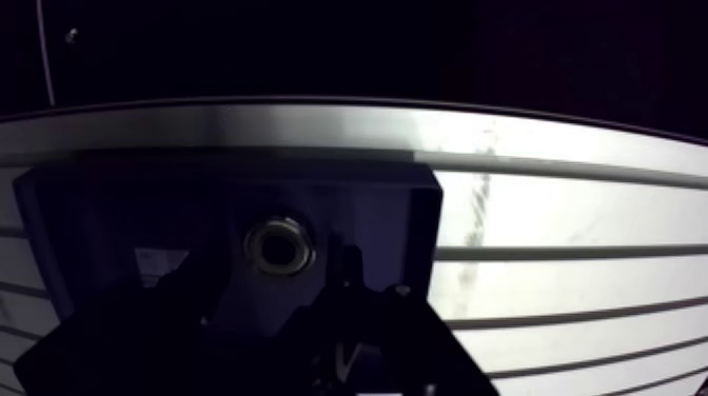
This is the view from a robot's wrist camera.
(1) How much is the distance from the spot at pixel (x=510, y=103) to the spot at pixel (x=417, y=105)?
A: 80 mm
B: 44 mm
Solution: B
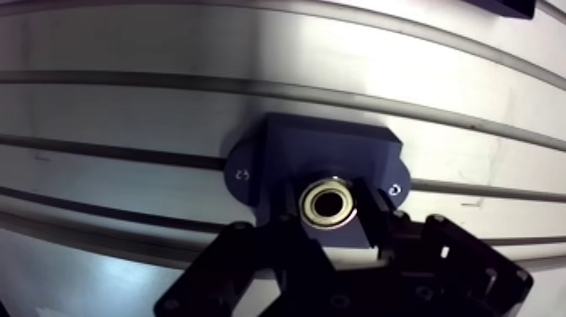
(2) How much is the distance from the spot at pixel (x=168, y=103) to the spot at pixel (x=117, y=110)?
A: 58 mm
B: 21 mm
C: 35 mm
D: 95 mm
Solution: C
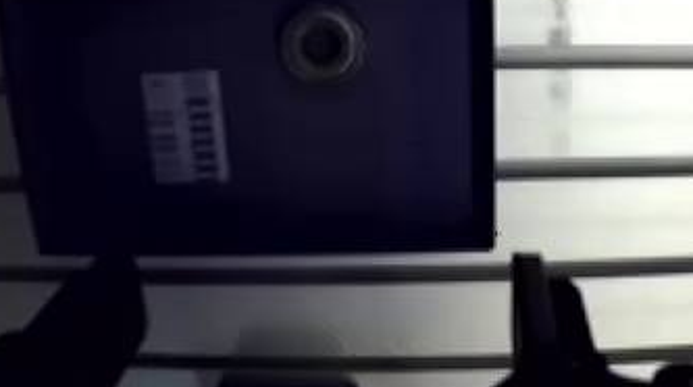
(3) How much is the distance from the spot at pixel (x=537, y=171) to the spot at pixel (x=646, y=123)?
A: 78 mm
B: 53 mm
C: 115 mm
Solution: B
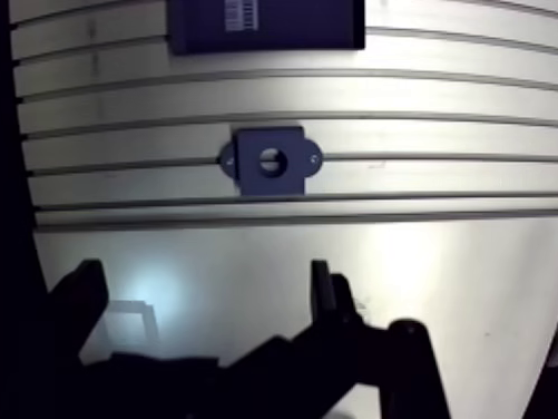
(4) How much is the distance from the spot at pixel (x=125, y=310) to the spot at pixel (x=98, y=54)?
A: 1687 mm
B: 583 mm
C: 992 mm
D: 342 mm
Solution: D
